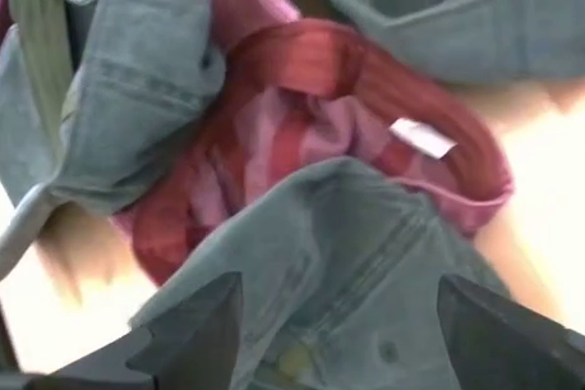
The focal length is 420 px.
| the dark red hat seen at (318, 142) lateral offset from the gripper axis | Left: 0.1 inches. |
| depth of the dark red hat seen at (318, 142) | 8.4 inches. |
| Up/down to aim the gripper at the dark red hat seen at (318, 142) (camera frame) | Up. |
